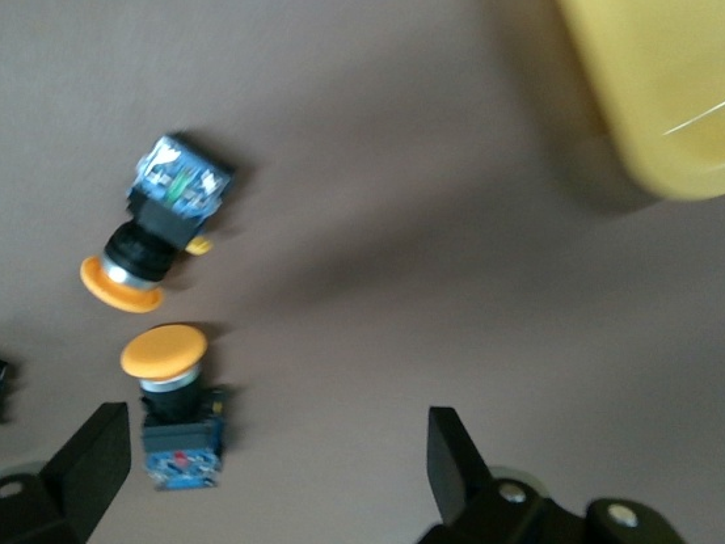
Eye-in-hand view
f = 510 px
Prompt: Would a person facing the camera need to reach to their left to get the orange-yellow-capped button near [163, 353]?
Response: no

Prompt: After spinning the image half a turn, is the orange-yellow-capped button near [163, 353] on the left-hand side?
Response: no

